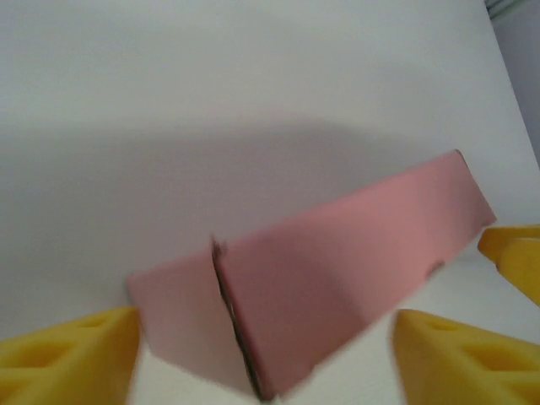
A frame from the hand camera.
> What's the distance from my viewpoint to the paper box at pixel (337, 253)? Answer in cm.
10.2 cm
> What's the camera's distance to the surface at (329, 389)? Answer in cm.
20.8 cm
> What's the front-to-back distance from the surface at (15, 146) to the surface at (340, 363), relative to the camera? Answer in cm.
7.2 cm
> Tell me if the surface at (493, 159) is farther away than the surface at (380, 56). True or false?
True
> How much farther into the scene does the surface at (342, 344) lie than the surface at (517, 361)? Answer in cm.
2.7 cm
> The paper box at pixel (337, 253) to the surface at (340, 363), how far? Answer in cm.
15.1 cm
